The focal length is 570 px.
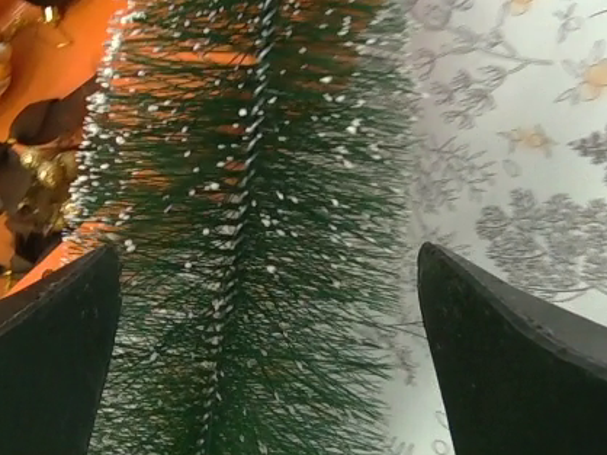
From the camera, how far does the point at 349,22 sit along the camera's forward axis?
18.4cm

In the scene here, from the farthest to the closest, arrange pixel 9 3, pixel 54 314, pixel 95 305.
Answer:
1. pixel 9 3
2. pixel 95 305
3. pixel 54 314

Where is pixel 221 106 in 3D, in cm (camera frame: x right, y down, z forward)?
(-2.6, -3.8, 17.6)

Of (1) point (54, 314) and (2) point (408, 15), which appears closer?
(1) point (54, 314)

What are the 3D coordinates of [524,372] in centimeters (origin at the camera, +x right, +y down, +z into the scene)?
(3.3, 2.1, 8.7)

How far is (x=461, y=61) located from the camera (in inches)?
11.49

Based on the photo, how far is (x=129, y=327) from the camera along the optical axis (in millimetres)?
180

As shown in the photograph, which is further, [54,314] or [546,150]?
[546,150]

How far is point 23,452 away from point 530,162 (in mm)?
248

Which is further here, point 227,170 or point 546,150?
point 546,150

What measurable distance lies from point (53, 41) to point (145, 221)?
248mm

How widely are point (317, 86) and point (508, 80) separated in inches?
5.61

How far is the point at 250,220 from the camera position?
18.4 cm

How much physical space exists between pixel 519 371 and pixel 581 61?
0.772ft

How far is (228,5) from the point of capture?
172 millimetres

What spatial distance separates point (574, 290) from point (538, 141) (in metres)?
0.071

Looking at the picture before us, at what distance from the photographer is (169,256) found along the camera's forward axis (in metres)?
0.180

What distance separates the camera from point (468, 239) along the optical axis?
27.4 cm

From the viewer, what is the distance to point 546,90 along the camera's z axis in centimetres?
27.8

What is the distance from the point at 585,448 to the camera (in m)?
0.071

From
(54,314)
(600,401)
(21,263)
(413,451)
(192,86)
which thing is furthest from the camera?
(21,263)

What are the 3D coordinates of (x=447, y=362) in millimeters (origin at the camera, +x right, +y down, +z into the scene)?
(31, 29, 125)

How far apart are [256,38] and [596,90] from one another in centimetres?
18.1
